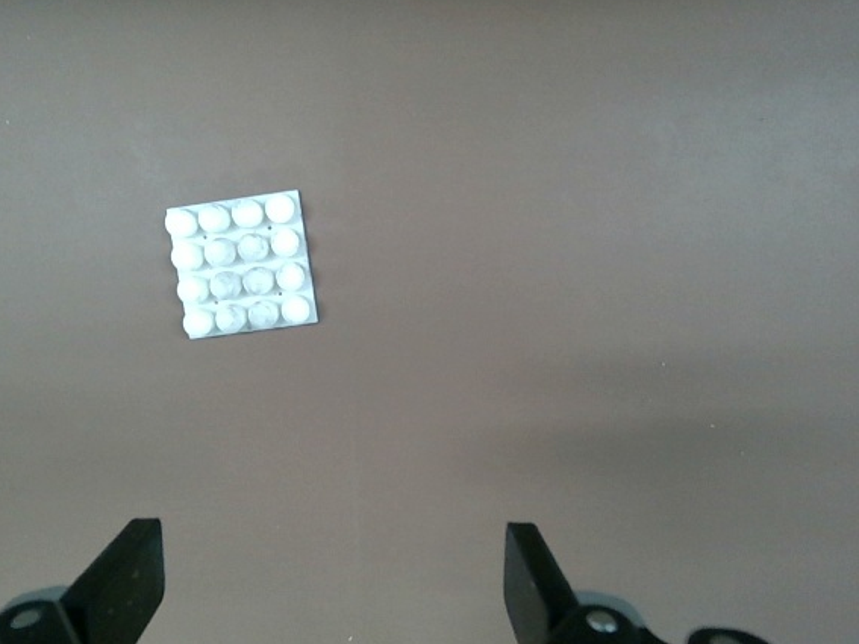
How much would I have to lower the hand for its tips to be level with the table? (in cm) Approx. 41.2 centimetres
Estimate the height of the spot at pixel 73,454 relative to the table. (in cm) Approx. 0.0 centimetres
